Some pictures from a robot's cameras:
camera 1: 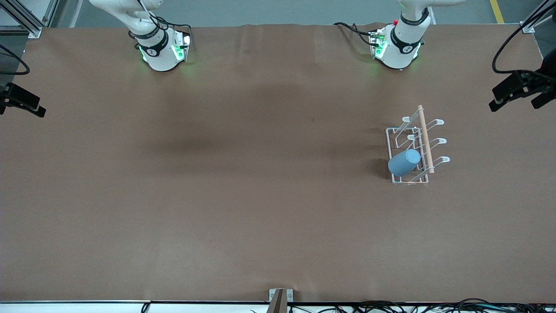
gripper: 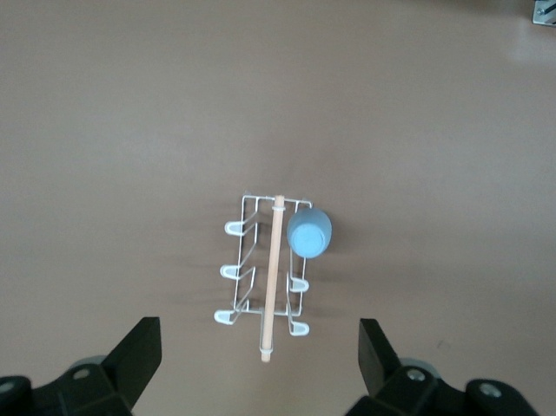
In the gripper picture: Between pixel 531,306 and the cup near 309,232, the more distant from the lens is pixel 531,306.
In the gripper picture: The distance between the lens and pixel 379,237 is 67cm.
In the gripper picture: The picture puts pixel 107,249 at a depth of 66cm.
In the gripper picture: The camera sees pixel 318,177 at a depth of 65cm.
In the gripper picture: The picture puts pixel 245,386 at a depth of 69cm.
